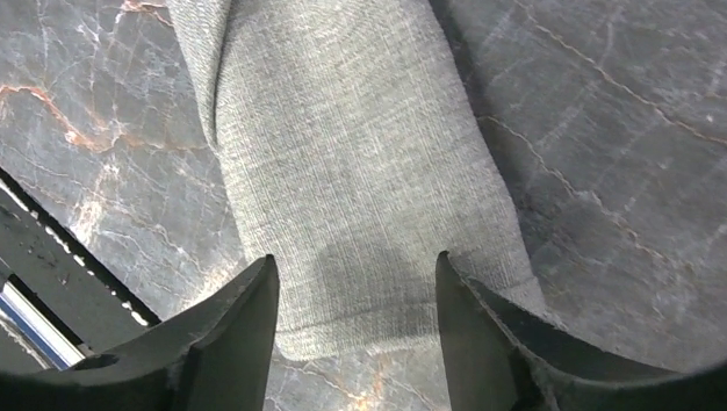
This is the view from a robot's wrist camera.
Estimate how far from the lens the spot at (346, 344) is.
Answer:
6.4 inches or so.
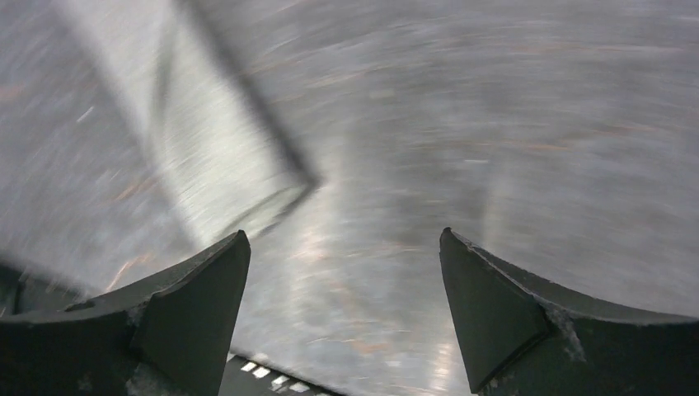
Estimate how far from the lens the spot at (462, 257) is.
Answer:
4.8 inches or so.
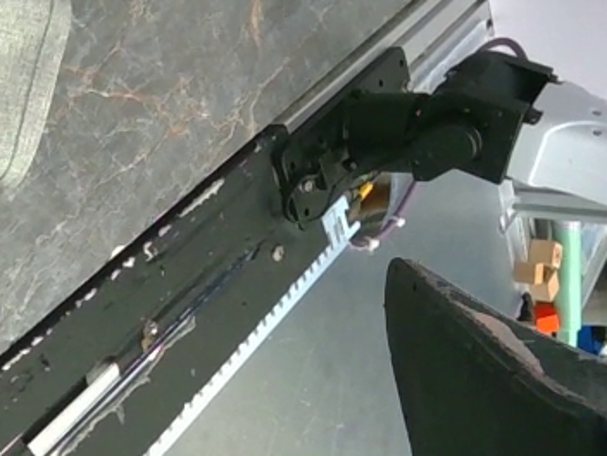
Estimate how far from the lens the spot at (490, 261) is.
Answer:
35.3 inches or so.
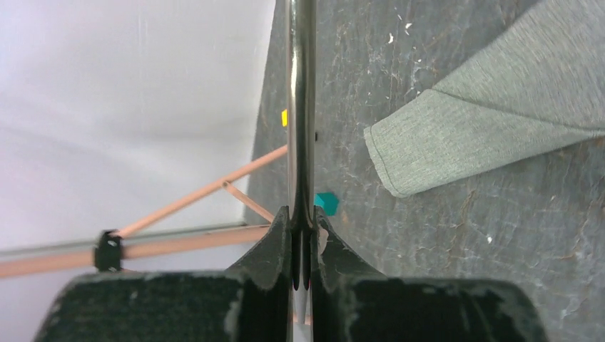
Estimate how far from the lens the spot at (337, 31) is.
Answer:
16.8 inches or so.
